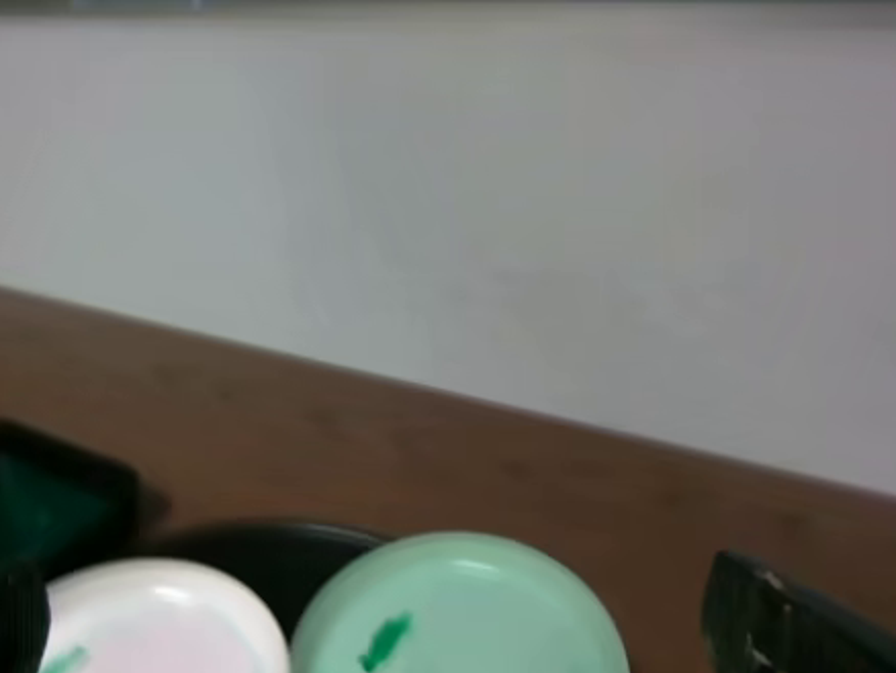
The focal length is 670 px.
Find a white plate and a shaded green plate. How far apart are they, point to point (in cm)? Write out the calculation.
White plate: pixel (166, 665), depth ~ 39.6 cm
Shaded green plate: pixel (461, 645), depth ~ 40.1 cm
Difference across the image ~ 17.8 cm
Depth difference = 40.1 - 39.6 = 0.5 cm
Distance = sqrt(difference across the image**2 + depth difference**2) = sqrt(17.8**2 + 0.5**2) = 17.8 cm
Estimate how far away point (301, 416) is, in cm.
66.0
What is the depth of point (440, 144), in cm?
59.5
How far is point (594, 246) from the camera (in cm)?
57.1
